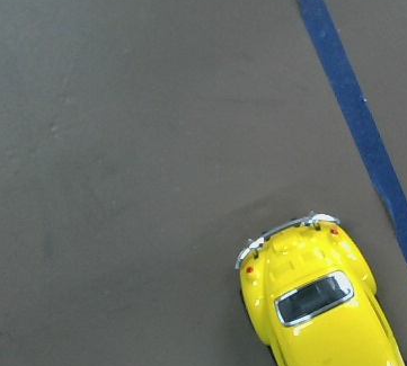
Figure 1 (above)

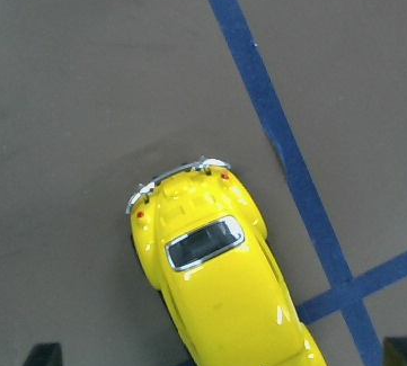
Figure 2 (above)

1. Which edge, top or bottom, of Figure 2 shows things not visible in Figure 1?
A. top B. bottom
B
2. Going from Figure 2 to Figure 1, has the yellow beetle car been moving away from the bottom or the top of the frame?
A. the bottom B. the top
B
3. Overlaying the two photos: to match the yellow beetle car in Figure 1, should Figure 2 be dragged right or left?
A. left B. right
B
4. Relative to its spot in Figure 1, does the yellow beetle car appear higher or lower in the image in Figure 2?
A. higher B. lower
A
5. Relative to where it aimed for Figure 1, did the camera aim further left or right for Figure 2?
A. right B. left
A
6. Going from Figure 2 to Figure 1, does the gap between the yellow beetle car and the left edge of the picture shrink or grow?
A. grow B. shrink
A
